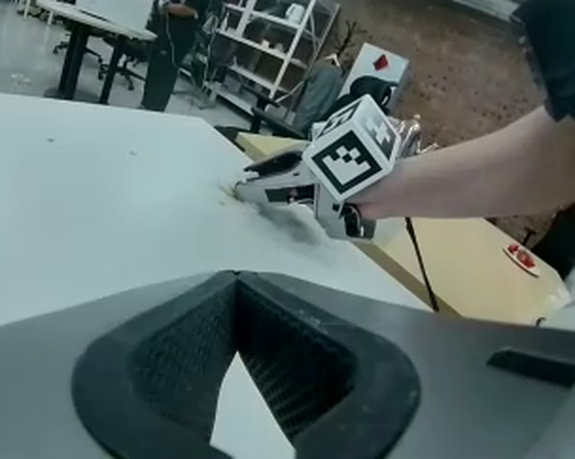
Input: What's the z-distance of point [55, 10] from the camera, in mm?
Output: approx. 1069 millimetres
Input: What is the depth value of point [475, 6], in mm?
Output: approx. 2336 millimetres
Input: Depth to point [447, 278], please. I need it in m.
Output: approx. 0.526 metres
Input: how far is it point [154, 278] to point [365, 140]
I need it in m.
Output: approx. 0.223 metres
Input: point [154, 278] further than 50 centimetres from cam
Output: no
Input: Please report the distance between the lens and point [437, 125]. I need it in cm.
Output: approx. 310.8 centimetres
